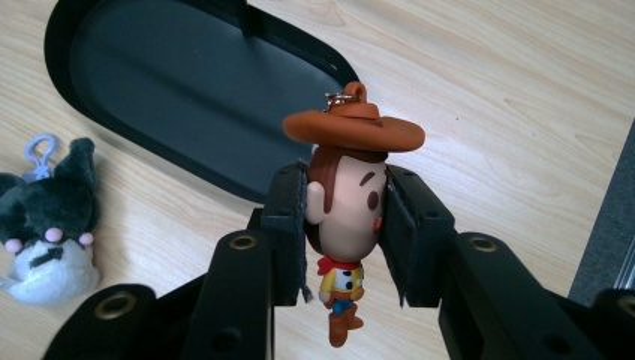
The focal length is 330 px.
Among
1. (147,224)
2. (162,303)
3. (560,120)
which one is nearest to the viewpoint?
(162,303)

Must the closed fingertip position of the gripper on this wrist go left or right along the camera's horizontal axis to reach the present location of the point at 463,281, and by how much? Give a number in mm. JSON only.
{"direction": "right", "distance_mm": 21}

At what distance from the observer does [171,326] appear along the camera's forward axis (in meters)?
0.063

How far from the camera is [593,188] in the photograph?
30.6 cm

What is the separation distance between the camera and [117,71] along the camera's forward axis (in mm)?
305

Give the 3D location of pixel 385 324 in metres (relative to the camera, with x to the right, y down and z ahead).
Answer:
(0.061, 0.128, 0.286)

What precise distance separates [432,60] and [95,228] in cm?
35.2

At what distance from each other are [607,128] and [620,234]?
2.963 ft

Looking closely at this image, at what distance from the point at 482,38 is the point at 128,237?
387mm

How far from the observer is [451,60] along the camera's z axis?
31.7 cm

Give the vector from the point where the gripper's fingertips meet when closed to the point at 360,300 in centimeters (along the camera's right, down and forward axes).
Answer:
(2.9, 10.1, 17.6)

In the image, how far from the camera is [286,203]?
8.0 centimetres

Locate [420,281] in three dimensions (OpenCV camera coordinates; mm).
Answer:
(25, 24, 78)

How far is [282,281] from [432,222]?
3.8 cm

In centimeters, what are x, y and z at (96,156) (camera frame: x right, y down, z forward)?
(-20.3, -2.1, 29.9)

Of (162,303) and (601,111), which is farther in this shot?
(601,111)

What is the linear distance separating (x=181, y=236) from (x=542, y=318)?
0.289m

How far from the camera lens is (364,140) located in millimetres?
83

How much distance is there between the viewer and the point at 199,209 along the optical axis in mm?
295

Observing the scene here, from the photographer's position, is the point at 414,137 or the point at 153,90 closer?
the point at 414,137

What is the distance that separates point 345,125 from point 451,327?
53 mm

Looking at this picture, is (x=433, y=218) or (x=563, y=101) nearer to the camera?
(x=433, y=218)

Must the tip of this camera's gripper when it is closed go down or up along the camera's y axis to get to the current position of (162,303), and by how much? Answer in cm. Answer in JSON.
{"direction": "down", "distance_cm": 1.8}

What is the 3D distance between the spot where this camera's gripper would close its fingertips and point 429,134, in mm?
224

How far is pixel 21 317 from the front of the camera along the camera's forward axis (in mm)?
281

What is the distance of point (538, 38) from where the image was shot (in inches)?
12.70

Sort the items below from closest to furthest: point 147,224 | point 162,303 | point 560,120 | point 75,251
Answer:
1. point 162,303
2. point 75,251
3. point 147,224
4. point 560,120
